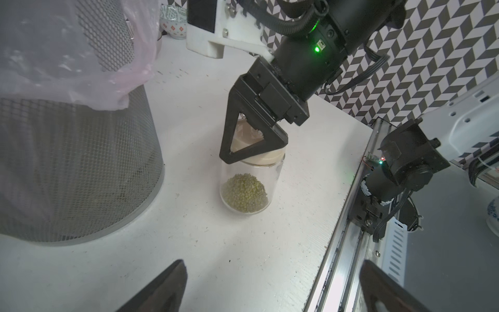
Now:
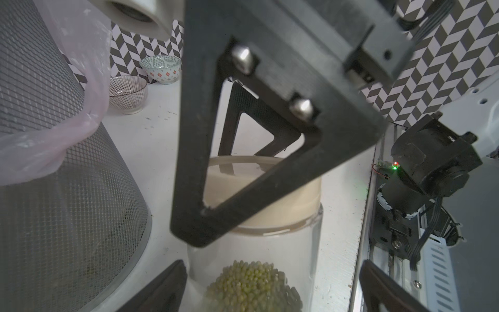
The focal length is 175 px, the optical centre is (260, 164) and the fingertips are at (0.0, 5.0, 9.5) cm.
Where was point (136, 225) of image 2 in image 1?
[155, 169]
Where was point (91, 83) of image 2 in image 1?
[140, 34]
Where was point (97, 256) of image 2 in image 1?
[128, 186]
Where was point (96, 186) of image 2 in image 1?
[135, 126]
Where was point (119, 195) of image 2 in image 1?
[147, 139]
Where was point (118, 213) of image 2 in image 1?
[145, 155]
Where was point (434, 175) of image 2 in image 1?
[406, 170]
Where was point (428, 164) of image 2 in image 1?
[401, 160]
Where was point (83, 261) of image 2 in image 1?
[118, 187]
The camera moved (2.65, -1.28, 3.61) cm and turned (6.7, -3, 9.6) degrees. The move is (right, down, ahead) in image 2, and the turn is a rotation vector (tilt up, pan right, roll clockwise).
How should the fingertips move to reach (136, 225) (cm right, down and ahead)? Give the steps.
Match in image 1: (155, 169)
Lens distortion: small
With the camera's turn undone = (155, 169) rotated by (-6.7, 3, -9.6) degrees = (169, 206)
Shift in x = 169 − 136 = 33 px
Pixels from centre = 169 − 260 = -91 px
Depth = (focal length × move right − pixels from centre × move ahead) ÷ shift = (175 × 2.65 − (-91) × 3.61) ÷ 33 = (463.75 − (-328.51)) ÷ 33 = 792.26 ÷ 33 = 24.0 cm
Right of the camera ≈ -17.2 cm
Down from the camera ≈ 8.0 cm
Offset = (right, down, depth) − fingertips = (-17.2, 8.0, 24.0) − (0.0, 5.0, 9.5) = (-17.2, 3.0, 14.5) cm
If I closed now, would that point be between the fingertips? no
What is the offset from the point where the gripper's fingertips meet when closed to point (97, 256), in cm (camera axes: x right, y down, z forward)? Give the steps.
Match in image 1: (128, 186)
Lens distortion: small
With the camera's turn undone = (128, 186) rotated by (-6.7, 3, -9.6) degrees = (145, 227)
Shift in x = 145 − 97 = 48 px
Pixels from centre = 145 − 260 = -115 px
Depth = (focal length × move right − pixels from centre × move ahead) ÷ shift = (175 × 2.65 − (-115) × 3.61) ÷ 48 = (463.75 − (-415.15)) ÷ 48 = 878.9 ÷ 48 = 18.3 cm
Right of the camera ≈ -17.2 cm
Down from the camera ≈ 9.1 cm
Offset = (right, down, depth) − fingertips = (-17.2, 9.1, 18.3) − (0.0, 5.0, 9.5) = (-17.2, 4.1, 8.8) cm
If I closed now, would that point be between the fingertips? no
